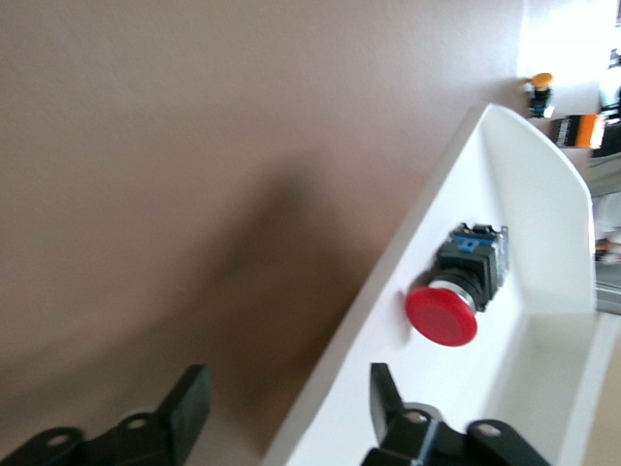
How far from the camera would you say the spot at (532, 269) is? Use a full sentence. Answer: In this image, the depth of the spot at (532, 269) is roughly 12.9 inches.
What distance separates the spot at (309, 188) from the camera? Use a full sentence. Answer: Measured from the camera, the spot at (309, 188) is 13.3 inches away.
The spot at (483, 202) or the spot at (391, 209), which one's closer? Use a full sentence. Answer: Comparing the spot at (391, 209) with the spot at (483, 202), the nearer to the camera is the spot at (483, 202).
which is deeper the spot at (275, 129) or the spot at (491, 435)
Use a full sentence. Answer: Seen from the camera, of the spot at (275, 129) and the spot at (491, 435) the further one is the spot at (275, 129).
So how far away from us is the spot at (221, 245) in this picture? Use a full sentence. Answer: In camera coordinates, the spot at (221, 245) has a depth of 11.1 inches.
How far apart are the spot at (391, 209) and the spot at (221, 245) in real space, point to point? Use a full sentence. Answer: The Euclidean distance from the spot at (391, 209) to the spot at (221, 245) measures 9.0 inches.
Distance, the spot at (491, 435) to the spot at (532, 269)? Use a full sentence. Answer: The estimated distance from the spot at (532, 269) to the spot at (491, 435) is 10.6 inches.
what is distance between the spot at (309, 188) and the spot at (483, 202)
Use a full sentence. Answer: From the spot at (309, 188) to the spot at (483, 202) it is 5.8 inches.
